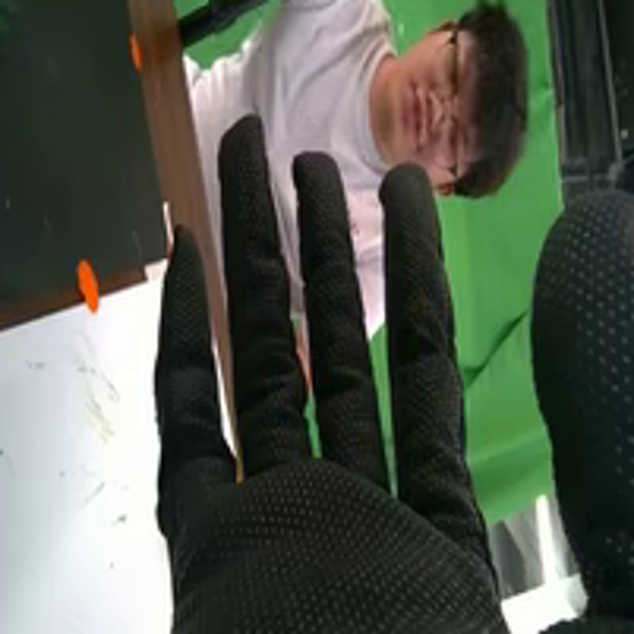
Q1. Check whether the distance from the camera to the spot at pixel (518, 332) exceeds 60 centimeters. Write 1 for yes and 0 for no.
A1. 1

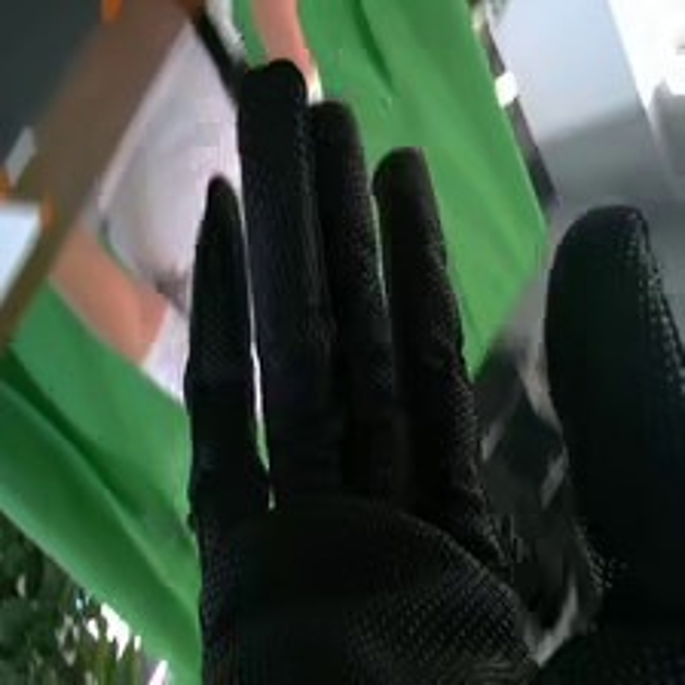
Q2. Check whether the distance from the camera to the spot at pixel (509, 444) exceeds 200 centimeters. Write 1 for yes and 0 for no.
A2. 1

